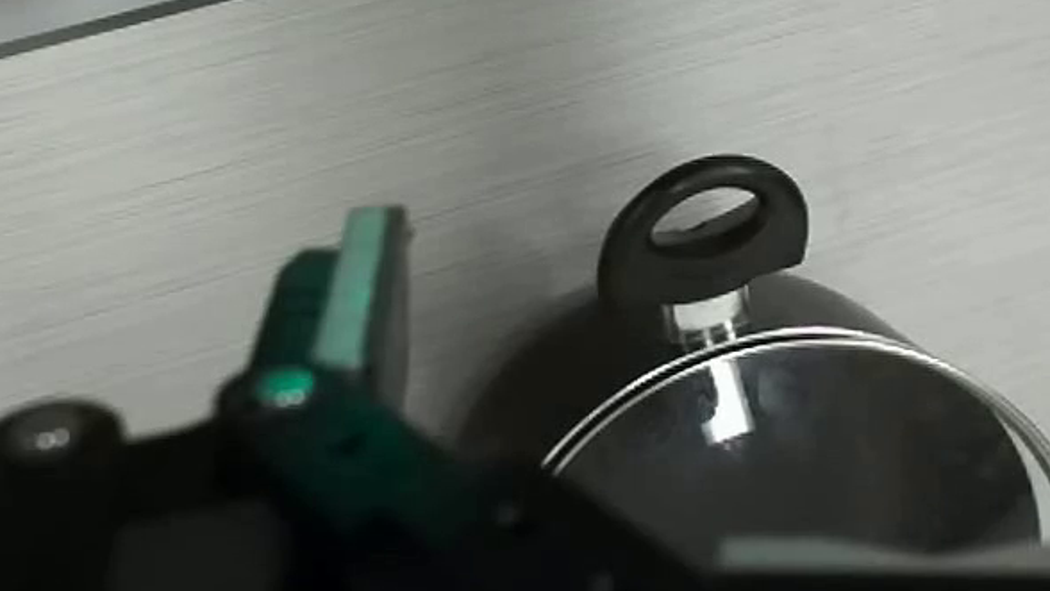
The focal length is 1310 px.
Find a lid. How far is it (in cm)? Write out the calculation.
Location: (802, 434)
Endpoints: (550, 454), (1037, 432)
Apparent span = sqrt((1037 - 550)**2 + (454 - 432)**2) = 487 px
True span ~ 18.9 cm
Depth = focal length * true span / apparent span = 1310 * 18.9 / 487 = 50.8 cm
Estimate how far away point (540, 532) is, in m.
0.091
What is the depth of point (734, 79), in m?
0.584
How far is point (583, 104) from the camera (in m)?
0.570
